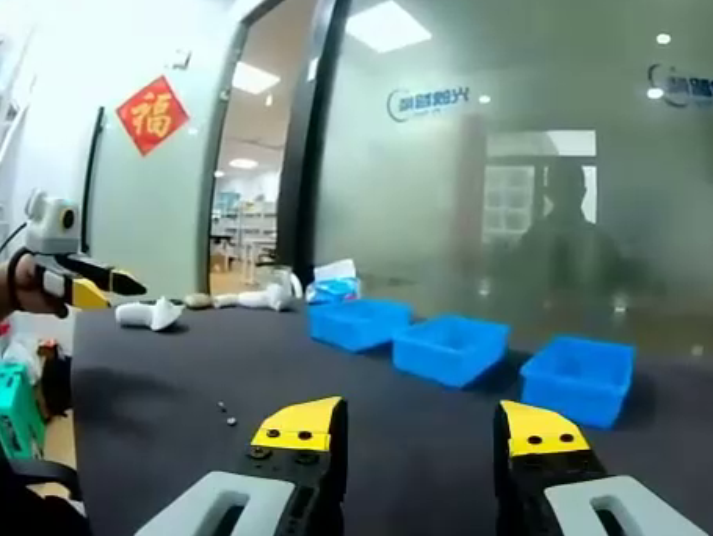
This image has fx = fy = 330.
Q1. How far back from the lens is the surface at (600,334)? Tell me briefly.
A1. 0.485 m.

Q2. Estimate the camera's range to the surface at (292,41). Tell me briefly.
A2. 1.339 m or so.

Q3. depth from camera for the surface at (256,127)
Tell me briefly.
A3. 1.544 m from the camera.

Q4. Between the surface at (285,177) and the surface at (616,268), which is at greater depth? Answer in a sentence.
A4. The more distant is the surface at (285,177).

